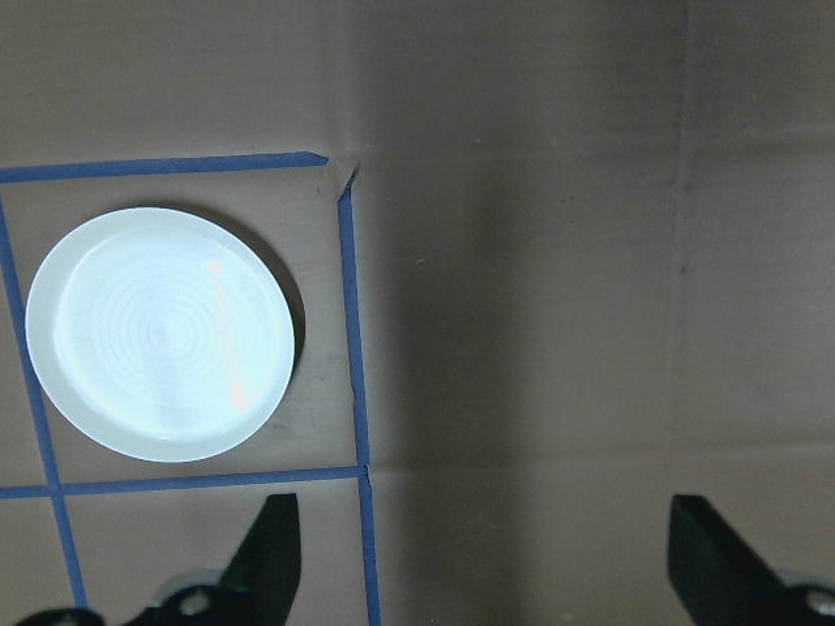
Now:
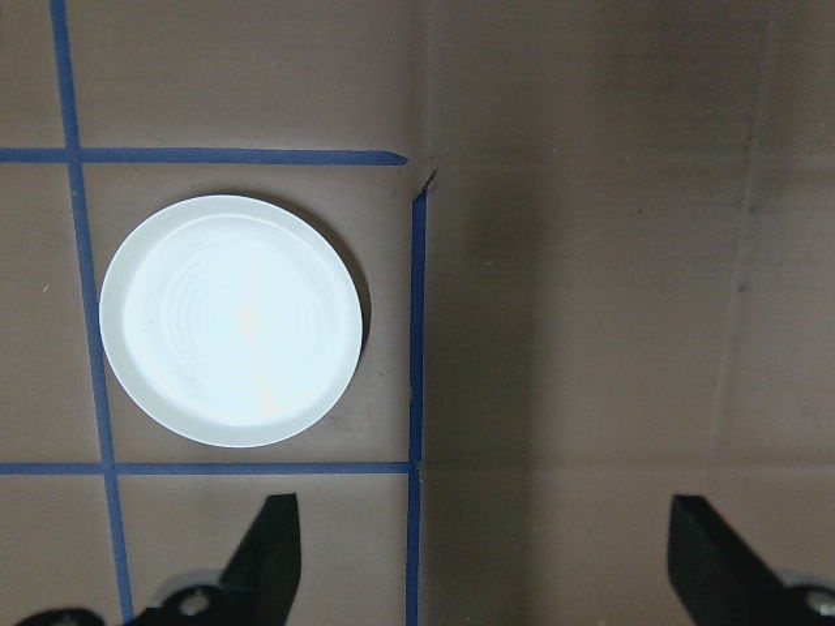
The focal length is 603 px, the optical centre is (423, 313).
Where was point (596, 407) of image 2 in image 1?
[544, 399]
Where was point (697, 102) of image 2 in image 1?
[621, 80]
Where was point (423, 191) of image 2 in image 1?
[346, 189]
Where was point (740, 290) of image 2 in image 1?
[681, 271]
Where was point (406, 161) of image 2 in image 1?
[326, 160]
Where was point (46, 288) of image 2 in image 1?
out of view
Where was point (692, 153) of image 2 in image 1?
[620, 133]
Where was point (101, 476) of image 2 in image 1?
[48, 498]
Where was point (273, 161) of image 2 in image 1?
[190, 169]
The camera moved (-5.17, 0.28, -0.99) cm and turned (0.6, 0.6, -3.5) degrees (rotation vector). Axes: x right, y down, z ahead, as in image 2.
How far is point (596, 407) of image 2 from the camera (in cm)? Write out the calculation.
Match in image 1: (544, 399)
Lens distortion: small
With the camera's turn undone = (544, 399) rotated by (-0.6, -0.6, 3.5) degrees = (532, 412)
Shift in x = 532 - 596 = -64 px
Pixels from centre = 532 - 423 = 109 px
Depth = (focal length × move right - pixels from centre × move ahead) / shift = (603 × (-5.17) - 109 × (-0.99)) / (-64) = (-3117.51 - (-107.91)) / (-64) = -3009.6 / (-64) = 47.0 cm
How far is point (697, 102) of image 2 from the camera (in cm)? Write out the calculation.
Match in image 1: (621, 80)
Lens distortion: small
With the camera's turn undone = (621, 80) rotated by (-0.6, -0.6, 3.5) degrees = (627, 100)
Shift in x = 627 - 697 = -70 px
Pixels from centre = 627 - 423 = 204 px
Depth = (focal length × move right - pixels from centre × move ahead) / shift = (603 × (-5.17) - 204 × (-0.99)) / (-70) = (-3117.51 - (-201.96)) / (-70) = -2915.55 / (-70) = 41.7 cm
